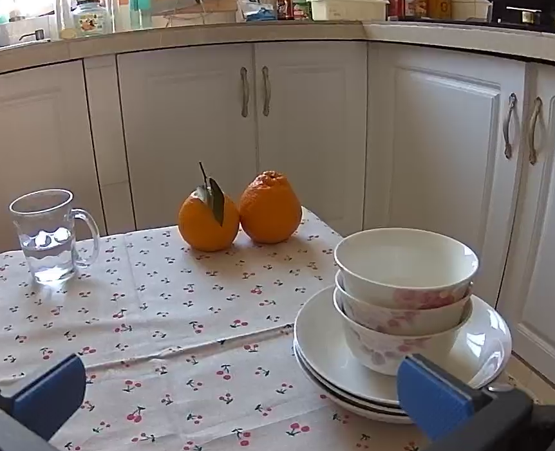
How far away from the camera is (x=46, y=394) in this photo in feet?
0.35

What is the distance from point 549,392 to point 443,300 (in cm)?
88.1

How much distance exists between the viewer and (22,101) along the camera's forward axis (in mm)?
1095

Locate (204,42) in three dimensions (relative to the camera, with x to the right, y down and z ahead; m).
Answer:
(-0.188, -0.489, 1.200)

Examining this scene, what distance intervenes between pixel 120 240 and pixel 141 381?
299 millimetres

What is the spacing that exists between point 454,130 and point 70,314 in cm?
99.8

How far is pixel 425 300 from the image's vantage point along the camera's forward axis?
0.30m

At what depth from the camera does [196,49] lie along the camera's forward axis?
1229mm

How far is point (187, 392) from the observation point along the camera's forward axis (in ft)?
1.22

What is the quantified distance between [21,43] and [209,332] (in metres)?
1.42

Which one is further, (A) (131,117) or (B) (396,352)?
(A) (131,117)

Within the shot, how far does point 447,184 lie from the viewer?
1.21 m

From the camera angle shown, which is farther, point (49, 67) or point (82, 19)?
point (82, 19)

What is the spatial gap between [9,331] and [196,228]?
25.8 centimetres

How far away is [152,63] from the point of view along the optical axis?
47.20 inches

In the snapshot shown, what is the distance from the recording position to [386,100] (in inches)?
54.78

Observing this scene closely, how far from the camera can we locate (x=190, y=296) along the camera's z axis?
0.52 metres

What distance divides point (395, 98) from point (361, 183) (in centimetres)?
34.2

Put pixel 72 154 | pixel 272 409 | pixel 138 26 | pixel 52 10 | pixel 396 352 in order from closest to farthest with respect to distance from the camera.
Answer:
pixel 396 352 → pixel 272 409 → pixel 72 154 → pixel 138 26 → pixel 52 10

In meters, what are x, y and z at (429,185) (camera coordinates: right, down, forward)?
(0.421, -0.112, 1.283)

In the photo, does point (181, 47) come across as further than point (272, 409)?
Yes

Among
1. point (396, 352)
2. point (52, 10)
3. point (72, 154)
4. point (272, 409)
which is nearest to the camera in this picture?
point (396, 352)

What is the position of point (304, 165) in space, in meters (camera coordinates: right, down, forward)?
(0.086, -0.187, 1.493)
